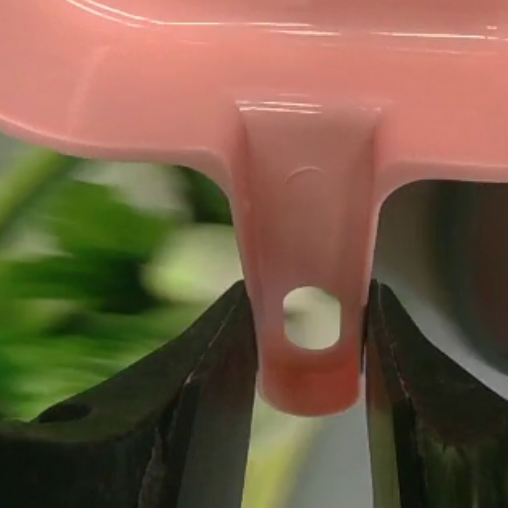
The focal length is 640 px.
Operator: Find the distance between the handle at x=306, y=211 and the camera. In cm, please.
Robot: The estimated depth of the handle at x=306, y=211 from the camera is 12.3 centimeters.
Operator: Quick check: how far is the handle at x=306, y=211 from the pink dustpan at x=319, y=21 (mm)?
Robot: The estimated distance from the pink dustpan at x=319, y=21 to the handle at x=306, y=211 is 37 millimeters.
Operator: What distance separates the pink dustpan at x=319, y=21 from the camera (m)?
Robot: The distance from the camera to the pink dustpan at x=319, y=21 is 0.123 meters.
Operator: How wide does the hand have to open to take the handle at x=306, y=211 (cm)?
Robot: To grasp the handle at x=306, y=211, the gripper must open about 2.5 centimeters.
